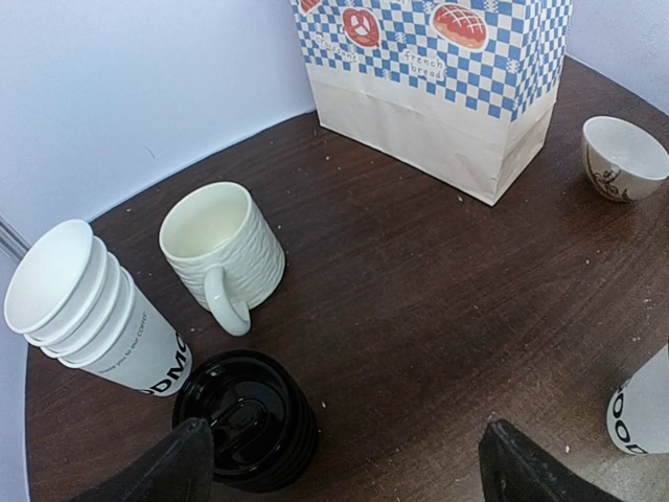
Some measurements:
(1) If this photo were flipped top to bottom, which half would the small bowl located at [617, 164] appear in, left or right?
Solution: Right.
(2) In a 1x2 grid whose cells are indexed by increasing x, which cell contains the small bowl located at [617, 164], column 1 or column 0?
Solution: Column 1.
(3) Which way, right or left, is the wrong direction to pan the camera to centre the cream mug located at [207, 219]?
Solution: Right.
